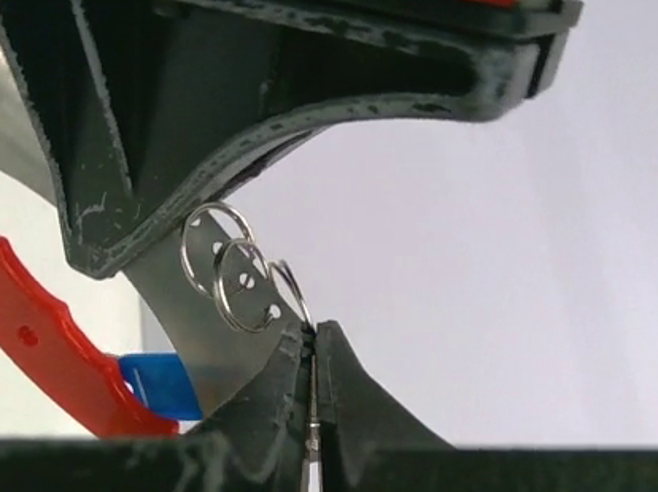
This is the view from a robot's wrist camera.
How far back from the lens is the spot at pixel (11, 335)? Report lengths in m. Just the number.
Answer:
0.175
Estimate the distance that separates the spot at pixel (441, 237) and the spot at pixel (248, 351). Report lengths in m. Just the number.
Answer:
0.621
farther from camera: the spot at pixel (390, 126) than the spot at pixel (38, 219)? Write 1 for yes and 0 for no.
Answer:
1
For the spot at pixel (248, 351) and the spot at pixel (441, 237), whose distance to the camera is larger?
Answer:
spot at pixel (441, 237)
What's the depth of the spot at pixel (358, 135) in this frame? Report lengths in m. Just the number.
Answer:
0.802
